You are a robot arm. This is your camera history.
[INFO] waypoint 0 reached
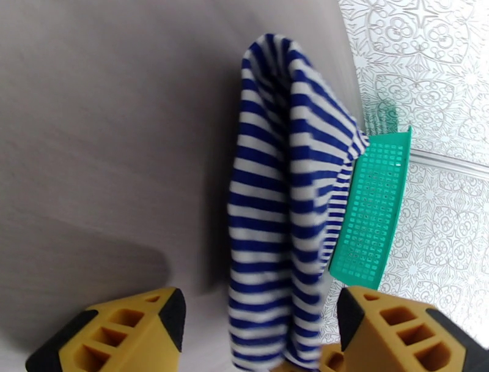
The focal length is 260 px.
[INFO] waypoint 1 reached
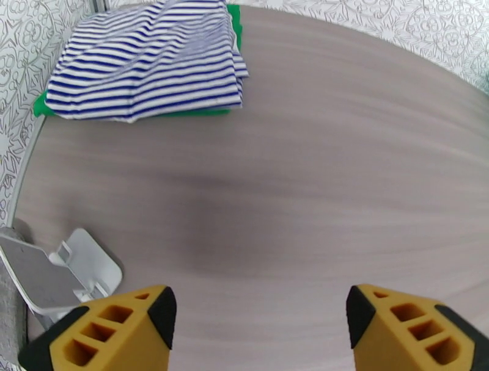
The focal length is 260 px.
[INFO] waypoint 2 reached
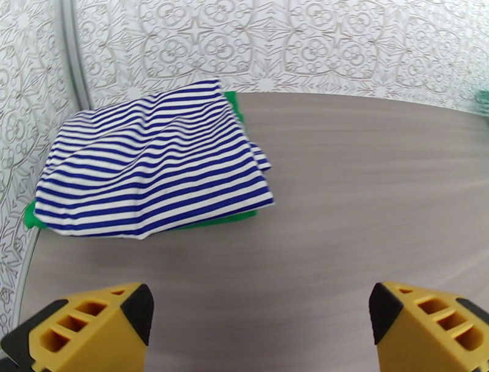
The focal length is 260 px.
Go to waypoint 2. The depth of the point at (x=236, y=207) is 210 millimetres.
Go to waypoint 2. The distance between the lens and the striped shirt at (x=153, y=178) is 231 millimetres.
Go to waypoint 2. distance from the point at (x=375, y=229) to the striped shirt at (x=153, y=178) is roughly 227 millimetres
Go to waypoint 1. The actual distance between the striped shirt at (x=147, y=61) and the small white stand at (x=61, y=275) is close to 239 millimetres.
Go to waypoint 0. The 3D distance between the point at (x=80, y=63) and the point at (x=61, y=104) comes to 13 millimetres.
